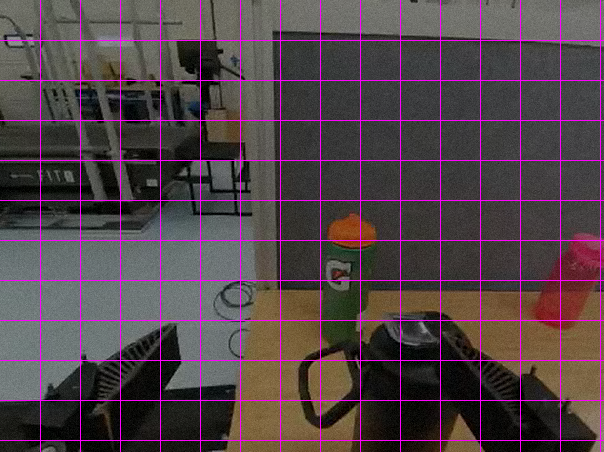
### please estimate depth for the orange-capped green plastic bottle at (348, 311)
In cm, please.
49.0 centimetres

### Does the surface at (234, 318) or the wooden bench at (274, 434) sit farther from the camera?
the surface at (234, 318)

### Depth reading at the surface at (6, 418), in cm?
106.7 centimetres

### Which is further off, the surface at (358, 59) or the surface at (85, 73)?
the surface at (85, 73)

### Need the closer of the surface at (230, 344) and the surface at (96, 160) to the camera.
the surface at (230, 344)

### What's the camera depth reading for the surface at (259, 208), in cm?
60.3 centimetres

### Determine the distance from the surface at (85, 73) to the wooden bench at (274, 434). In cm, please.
570.1 centimetres

